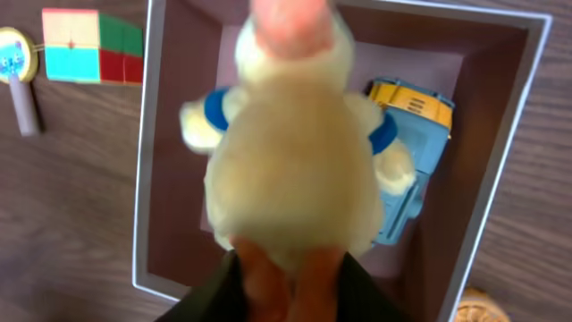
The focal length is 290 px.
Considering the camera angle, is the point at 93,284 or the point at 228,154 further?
the point at 93,284

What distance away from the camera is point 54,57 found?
0.223m

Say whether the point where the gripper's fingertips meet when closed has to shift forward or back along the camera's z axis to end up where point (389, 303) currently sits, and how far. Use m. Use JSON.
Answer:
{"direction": "back", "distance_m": 0.035}

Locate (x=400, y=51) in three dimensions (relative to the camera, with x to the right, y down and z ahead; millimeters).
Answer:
(89, -82, 219)

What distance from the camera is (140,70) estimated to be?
10.17 inches

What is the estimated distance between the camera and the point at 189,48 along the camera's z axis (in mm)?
201

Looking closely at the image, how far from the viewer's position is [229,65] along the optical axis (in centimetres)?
24.7

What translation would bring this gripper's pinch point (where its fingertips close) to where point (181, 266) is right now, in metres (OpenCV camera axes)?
(-0.076, 0.045, 0.121)

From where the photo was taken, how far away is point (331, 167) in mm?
91

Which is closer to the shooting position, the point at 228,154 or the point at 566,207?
the point at 228,154

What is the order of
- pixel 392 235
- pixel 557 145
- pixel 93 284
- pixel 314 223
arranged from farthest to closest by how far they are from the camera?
pixel 93 284 → pixel 557 145 → pixel 392 235 → pixel 314 223

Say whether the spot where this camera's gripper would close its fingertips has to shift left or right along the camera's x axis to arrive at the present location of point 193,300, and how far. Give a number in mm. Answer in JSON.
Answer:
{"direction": "left", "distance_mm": 19}

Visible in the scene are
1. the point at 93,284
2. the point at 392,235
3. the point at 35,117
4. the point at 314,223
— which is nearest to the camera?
the point at 314,223

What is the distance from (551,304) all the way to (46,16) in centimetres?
44.9

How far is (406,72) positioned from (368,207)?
16.3 centimetres

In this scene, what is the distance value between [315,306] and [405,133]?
12.1 centimetres

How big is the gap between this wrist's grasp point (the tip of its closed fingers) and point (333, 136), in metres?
0.046

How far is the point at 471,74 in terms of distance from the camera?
0.187 metres

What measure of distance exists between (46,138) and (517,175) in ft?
1.413

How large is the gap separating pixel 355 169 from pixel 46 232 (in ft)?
1.226

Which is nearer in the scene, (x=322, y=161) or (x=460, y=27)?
(x=322, y=161)

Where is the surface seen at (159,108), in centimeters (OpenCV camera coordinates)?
(-7.7, -3.2, 18.0)

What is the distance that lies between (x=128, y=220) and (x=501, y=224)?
337 mm

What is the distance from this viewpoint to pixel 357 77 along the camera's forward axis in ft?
0.748

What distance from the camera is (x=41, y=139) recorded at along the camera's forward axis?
11.79 inches

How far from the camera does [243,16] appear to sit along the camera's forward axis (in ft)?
0.710

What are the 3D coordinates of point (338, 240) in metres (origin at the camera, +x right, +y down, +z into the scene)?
(0.016, 0.024, 0.086)
